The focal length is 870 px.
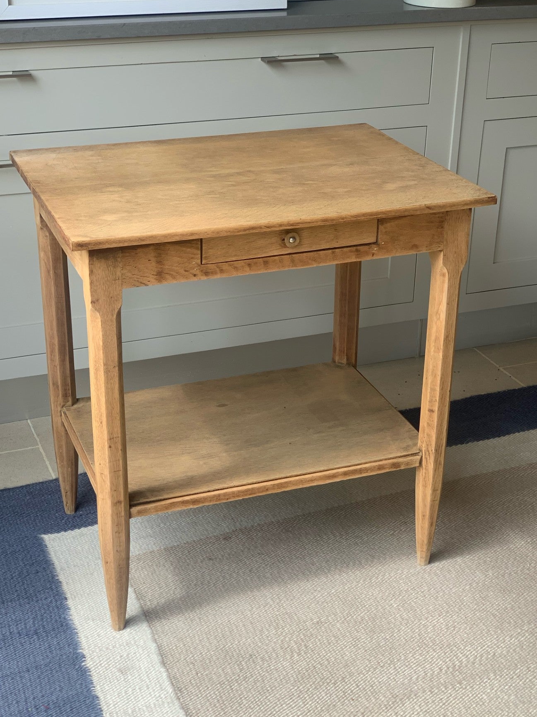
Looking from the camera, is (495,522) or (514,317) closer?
(495,522)

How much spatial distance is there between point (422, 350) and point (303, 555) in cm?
111

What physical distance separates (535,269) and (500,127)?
0.47 meters

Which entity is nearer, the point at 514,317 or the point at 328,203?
the point at 328,203

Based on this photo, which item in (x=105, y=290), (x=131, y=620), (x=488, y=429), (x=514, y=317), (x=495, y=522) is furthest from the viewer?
(x=514, y=317)

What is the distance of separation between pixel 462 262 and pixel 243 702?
2.74ft

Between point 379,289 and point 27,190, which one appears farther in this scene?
point 379,289

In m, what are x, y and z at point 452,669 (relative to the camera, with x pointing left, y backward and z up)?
(-0.32, -1.52, -0.54)

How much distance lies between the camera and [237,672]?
1.51 meters

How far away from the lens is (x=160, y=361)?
2446 mm

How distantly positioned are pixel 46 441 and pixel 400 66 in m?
1.34

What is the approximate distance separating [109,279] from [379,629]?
82 centimetres

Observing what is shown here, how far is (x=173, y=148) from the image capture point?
1718 mm

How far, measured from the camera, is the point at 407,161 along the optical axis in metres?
1.64

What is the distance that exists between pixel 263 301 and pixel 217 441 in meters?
0.74

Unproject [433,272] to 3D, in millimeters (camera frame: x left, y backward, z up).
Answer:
(-295, -1563, 153)

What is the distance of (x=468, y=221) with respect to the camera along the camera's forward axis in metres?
1.51

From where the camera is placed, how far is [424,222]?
147 centimetres

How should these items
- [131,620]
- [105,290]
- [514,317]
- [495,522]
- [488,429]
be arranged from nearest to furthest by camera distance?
[105,290] < [131,620] < [495,522] < [488,429] < [514,317]

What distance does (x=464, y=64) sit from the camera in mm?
2322

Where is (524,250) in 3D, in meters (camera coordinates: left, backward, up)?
(-0.77, -2.62, 0.32)

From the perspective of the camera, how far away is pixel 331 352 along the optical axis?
8.08 feet

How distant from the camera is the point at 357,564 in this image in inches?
70.5
